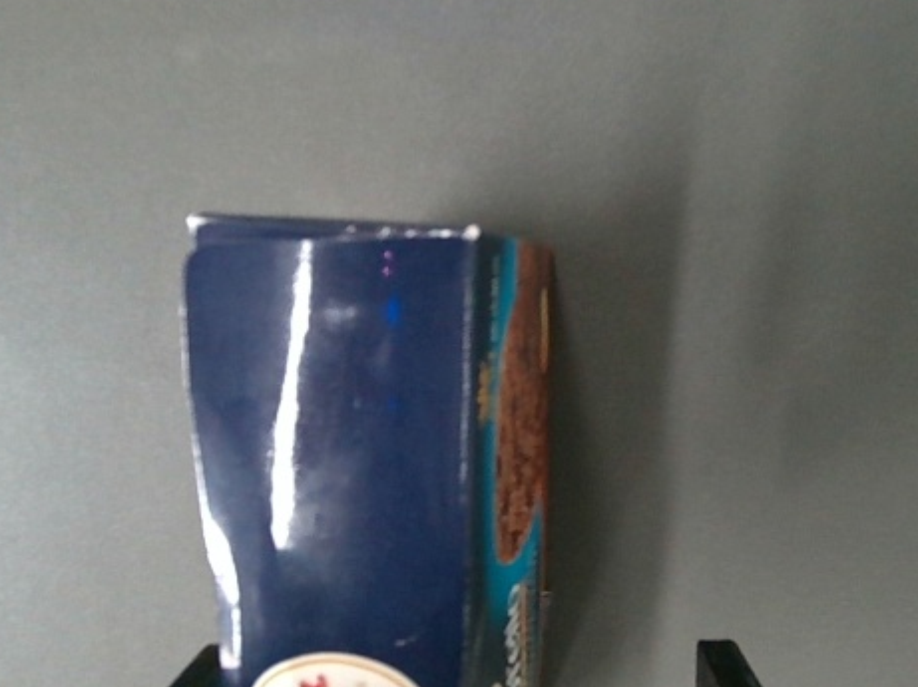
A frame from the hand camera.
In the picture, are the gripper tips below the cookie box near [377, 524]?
yes

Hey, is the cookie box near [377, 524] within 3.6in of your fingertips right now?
yes

